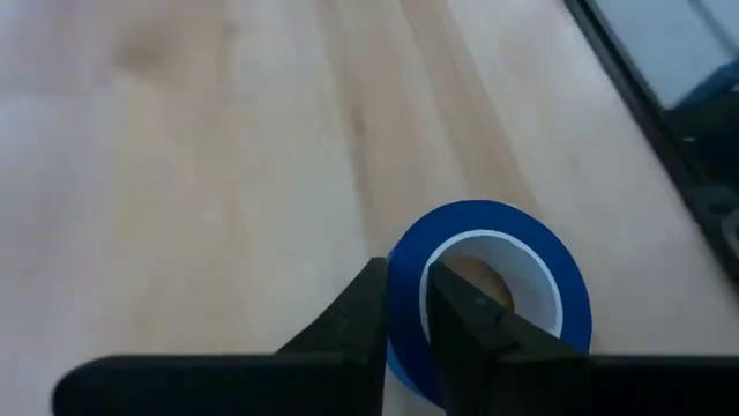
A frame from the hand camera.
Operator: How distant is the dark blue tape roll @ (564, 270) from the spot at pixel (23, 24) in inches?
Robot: Around 9 in.
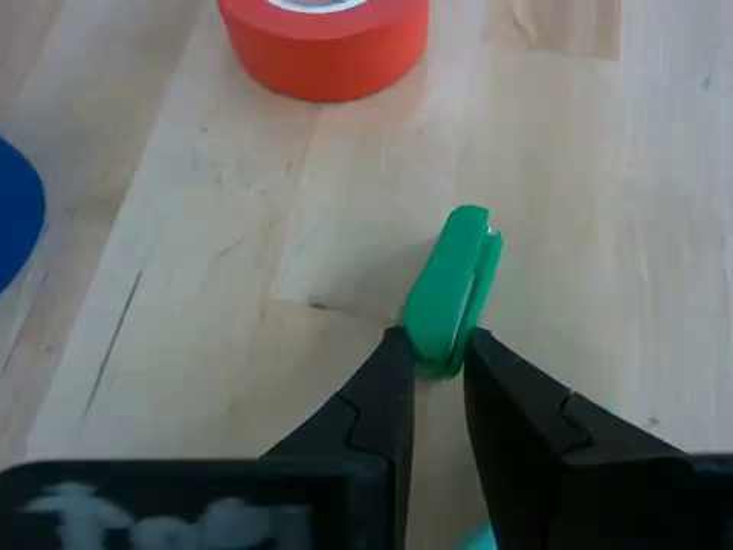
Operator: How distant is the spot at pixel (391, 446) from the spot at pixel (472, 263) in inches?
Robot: Around 2 in.
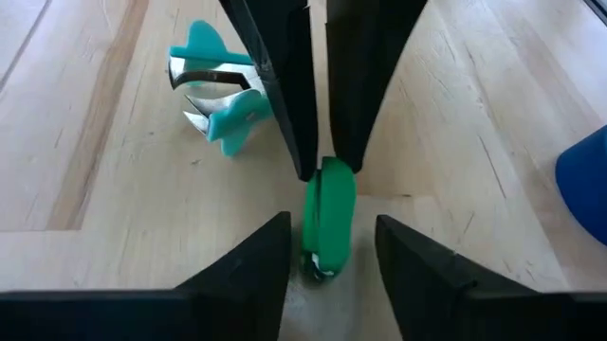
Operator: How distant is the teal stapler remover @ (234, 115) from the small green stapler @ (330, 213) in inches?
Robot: Around 2 in.
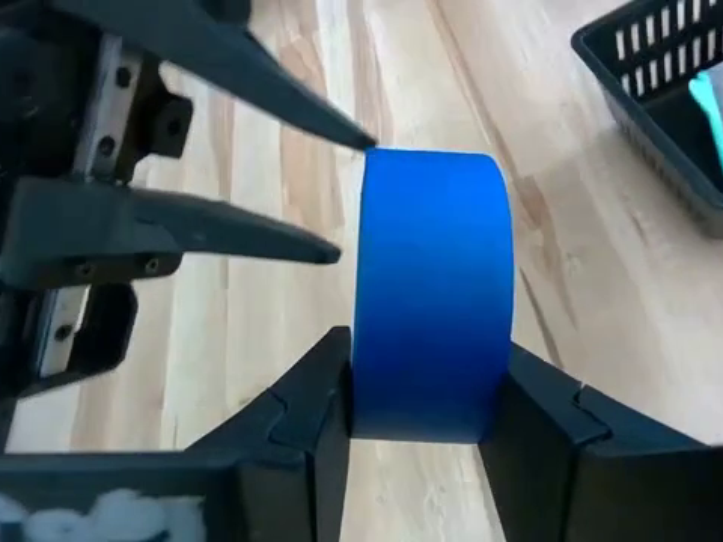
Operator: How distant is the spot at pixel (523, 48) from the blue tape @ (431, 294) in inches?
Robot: Around 11 in.
